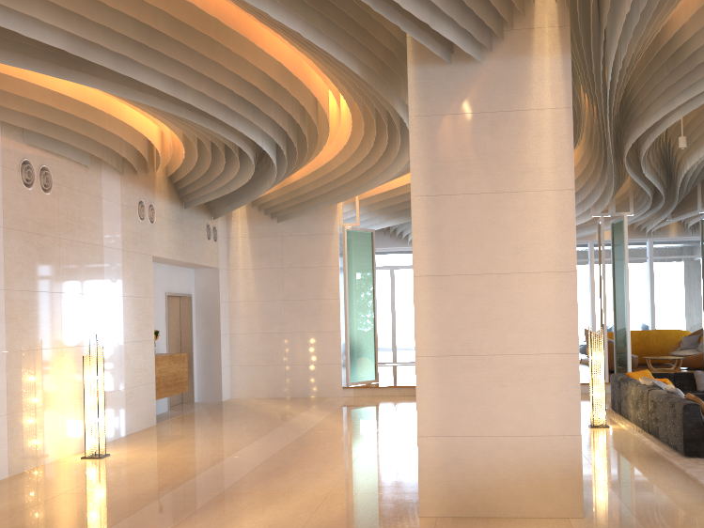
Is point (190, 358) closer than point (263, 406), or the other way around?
point (263, 406)

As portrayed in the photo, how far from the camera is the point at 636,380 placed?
1160 centimetres

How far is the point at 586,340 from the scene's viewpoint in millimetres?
18402

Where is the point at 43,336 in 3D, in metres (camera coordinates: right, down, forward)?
(-3.50, 0.83, 9.46)

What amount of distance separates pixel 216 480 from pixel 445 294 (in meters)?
3.24

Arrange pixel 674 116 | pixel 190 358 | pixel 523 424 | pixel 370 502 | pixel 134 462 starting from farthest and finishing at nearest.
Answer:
pixel 190 358
pixel 134 462
pixel 674 116
pixel 370 502
pixel 523 424

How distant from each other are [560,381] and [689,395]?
3509 millimetres

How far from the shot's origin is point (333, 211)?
1667cm

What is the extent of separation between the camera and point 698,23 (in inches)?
270

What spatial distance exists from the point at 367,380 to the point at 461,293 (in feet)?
35.3

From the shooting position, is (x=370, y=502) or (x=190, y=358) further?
(x=190, y=358)

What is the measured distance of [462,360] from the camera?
6408 millimetres

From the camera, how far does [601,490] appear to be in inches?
282

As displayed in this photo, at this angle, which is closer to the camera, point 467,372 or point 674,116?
point 467,372

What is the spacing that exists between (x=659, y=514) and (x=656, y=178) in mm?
7783

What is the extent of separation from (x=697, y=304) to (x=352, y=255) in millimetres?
11179

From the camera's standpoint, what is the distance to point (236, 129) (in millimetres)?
9197

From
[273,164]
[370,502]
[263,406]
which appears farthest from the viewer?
[263,406]

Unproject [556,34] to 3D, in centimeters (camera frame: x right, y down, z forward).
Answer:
(157, -175, 647)

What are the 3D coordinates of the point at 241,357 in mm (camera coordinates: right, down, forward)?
(-2237, 1888, 16746)

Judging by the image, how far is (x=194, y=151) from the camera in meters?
12.2

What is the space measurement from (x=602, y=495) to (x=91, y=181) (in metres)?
7.41

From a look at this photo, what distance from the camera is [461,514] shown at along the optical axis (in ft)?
20.8
